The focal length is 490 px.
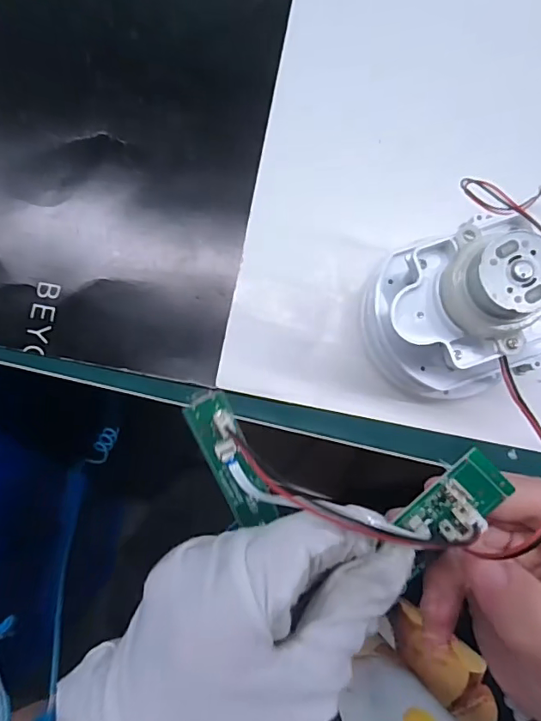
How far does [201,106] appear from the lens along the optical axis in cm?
23.4

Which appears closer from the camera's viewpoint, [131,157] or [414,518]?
[414,518]

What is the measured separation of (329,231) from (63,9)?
174mm

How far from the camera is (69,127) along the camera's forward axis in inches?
9.29

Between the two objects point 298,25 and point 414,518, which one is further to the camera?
point 298,25

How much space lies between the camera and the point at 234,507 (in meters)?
0.205

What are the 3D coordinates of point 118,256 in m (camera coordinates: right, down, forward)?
(-0.072, -0.049, 0.230)

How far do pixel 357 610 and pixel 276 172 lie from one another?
18.5 centimetres

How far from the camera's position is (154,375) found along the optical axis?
22.4cm

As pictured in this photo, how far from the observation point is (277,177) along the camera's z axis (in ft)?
0.751

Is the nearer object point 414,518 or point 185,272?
point 414,518

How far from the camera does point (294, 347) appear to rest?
0.733 ft

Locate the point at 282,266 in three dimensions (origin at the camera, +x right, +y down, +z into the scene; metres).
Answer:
(0.005, -0.043, 0.225)

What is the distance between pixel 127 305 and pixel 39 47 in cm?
13.8

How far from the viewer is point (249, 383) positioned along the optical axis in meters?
0.221

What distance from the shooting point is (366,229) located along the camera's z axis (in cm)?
22.7

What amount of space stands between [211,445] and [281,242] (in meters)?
0.098

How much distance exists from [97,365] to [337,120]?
162mm

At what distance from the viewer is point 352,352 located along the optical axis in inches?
8.80

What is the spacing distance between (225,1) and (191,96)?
0.157ft

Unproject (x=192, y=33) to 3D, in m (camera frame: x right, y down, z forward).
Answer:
(-0.038, -0.157, 0.234)
